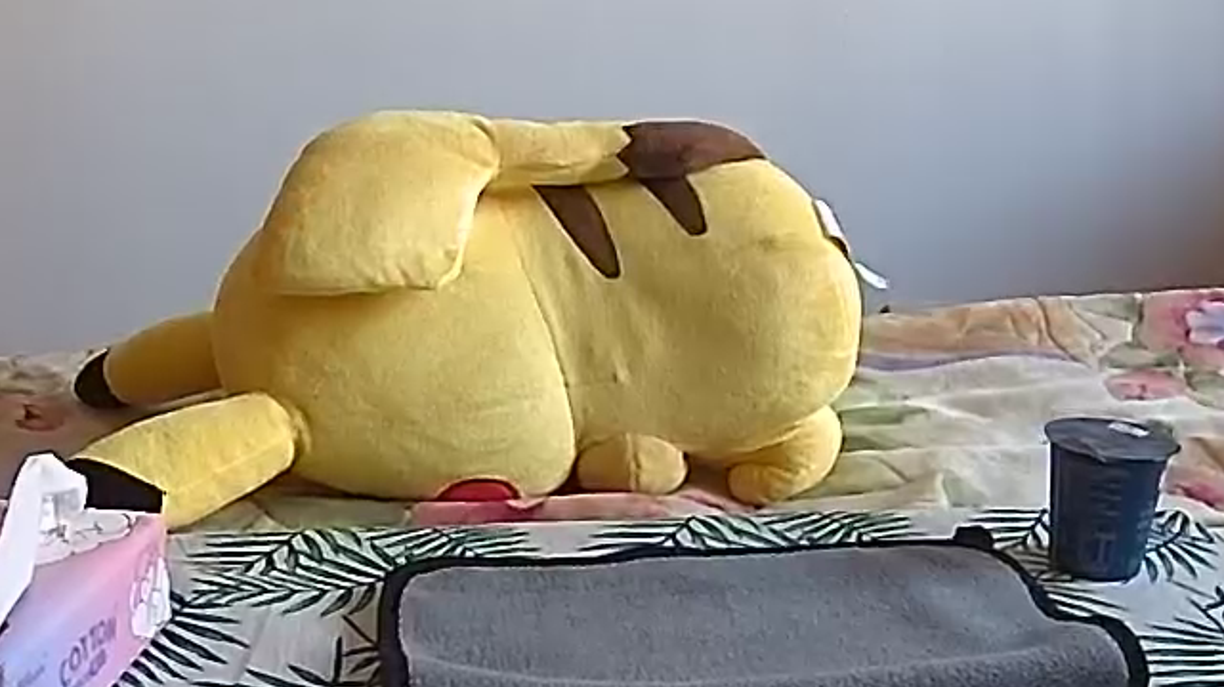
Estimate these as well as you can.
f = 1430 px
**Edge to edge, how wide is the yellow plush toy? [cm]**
21.0

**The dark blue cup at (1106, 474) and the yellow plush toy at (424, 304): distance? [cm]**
36.7

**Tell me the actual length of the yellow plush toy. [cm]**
44.3

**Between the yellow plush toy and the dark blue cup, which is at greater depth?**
yellow plush toy

